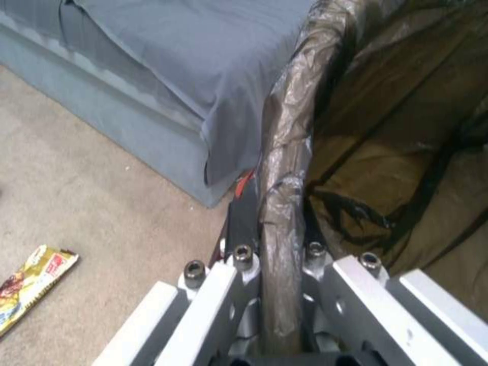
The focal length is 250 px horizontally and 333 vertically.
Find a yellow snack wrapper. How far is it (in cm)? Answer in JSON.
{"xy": [30, 285], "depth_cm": 48.1}
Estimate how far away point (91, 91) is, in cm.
71.2
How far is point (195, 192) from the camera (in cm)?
67.9
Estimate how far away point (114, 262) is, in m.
0.554
